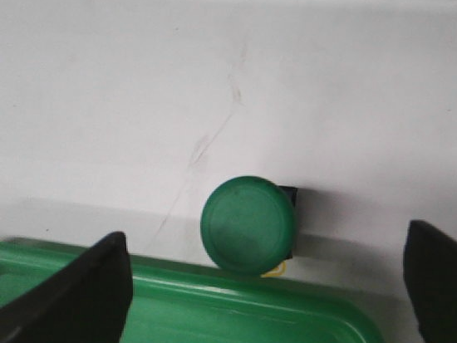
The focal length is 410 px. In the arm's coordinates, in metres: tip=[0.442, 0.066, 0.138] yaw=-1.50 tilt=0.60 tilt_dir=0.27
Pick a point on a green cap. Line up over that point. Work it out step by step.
Green cap: pixel (248, 217)
Where the gripper would land: (289, 252)
Error right in the image ~ -0.016 m
Error up in the image ~ 0.014 m
Image right, in the arm's axes = (cos(yaw), sin(yaw)) = (cos(-1.50), sin(-1.50)) = (0.071, -0.997)
Image up, in the arm's axes = (-sin(yaw), cos(yaw)) = (0.997, 0.071)
Move = error right * image right + error up * image up = -0.016 * (0.071, -0.997) + 0.014 * (0.997, 0.071) = (0.013, 0.017) m
Goal = tip + move = (0.442, 0.066) + (0.013, 0.017) = (0.455, 0.083) m
Distance to move = sqrt(0.013**2 + 0.017**2) = 0.021 m
Lined up before the move (within 0.02 m)? 0.021 >= 0.02, so no
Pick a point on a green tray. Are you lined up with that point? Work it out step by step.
Green tray: pixel (189, 309)
Where the gripper would land: (289, 252)
Error right in the image ~ -0.065 m
Error up in the image ~ -0.032 m
Image right, in the arm's axes = (cos(yaw), sin(yaw)) = (cos(-1.50), sin(-1.50)) = (0.071, -0.997)
Image up, in the arm's axes = (-sin(yaw), cos(yaw)) = (0.997, 0.071)
Move = error right * image right + error up * image up = -0.065 * (0.071, -0.997) + (-0.032) * (0.997, 0.071) = (-0.037, 0.063) m
Goal = tip + move = (0.442, 0.066) + (-0.037, 0.063) = (0.405, 0.129) m
Distance to move = sqrt((-0.037)**2 + 0.063**2) = 0.073 m
Lined up (within 0.02 m)? 0.073 >= 0.02, so no
